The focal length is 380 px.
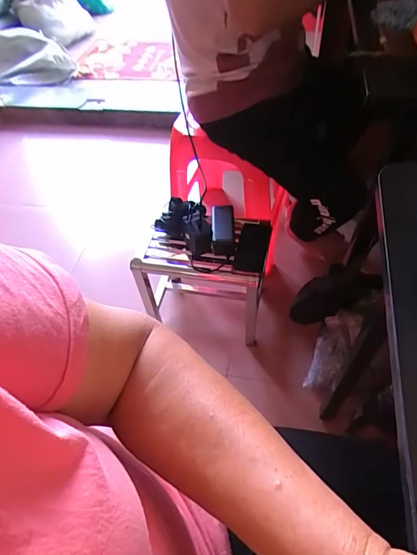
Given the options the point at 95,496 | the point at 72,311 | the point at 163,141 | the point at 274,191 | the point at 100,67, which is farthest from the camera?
the point at 100,67

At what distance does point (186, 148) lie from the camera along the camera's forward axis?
1031 mm

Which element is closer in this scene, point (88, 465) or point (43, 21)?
point (88, 465)

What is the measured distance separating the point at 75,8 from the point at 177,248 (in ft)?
6.11

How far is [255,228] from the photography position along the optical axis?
3.270 ft

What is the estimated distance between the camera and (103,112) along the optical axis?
183.7 cm

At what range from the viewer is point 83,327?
23.5 cm

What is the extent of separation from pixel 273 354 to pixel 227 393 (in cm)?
84.6

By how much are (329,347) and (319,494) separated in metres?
0.82

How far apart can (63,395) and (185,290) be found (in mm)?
931

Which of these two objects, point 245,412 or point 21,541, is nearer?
point 21,541

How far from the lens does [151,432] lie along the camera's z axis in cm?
26.1

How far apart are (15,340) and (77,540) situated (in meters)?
0.09

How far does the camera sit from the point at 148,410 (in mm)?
265

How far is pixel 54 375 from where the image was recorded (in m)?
0.21

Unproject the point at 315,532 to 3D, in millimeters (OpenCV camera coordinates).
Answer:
(52, 124, 185)

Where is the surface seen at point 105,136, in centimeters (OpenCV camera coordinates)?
(-53.6, -73.4, 197.4)

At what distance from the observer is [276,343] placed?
107.7cm

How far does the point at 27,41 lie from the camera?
1.92 m

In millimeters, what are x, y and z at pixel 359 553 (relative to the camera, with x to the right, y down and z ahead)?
(69, 127, 175)

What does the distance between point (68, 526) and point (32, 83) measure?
91.24 inches

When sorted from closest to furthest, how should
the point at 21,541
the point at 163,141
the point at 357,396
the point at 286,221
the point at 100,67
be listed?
the point at 21,541
the point at 357,396
the point at 286,221
the point at 163,141
the point at 100,67

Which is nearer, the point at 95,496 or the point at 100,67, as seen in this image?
the point at 95,496
